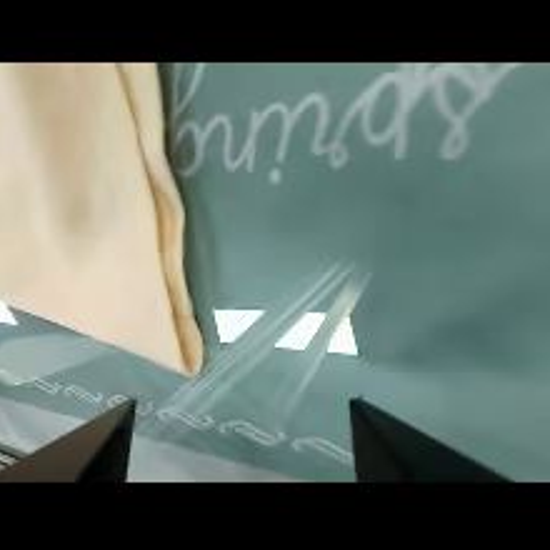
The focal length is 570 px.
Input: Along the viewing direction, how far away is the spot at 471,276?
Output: 14.9 cm.
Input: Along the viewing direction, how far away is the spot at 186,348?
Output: 21.8 cm.
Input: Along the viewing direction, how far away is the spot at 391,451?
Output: 15.7 cm.
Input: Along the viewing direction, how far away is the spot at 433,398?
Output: 17.6 cm.
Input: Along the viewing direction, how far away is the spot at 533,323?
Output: 14.7 cm.
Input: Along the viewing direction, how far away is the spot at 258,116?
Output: 15.9 cm.
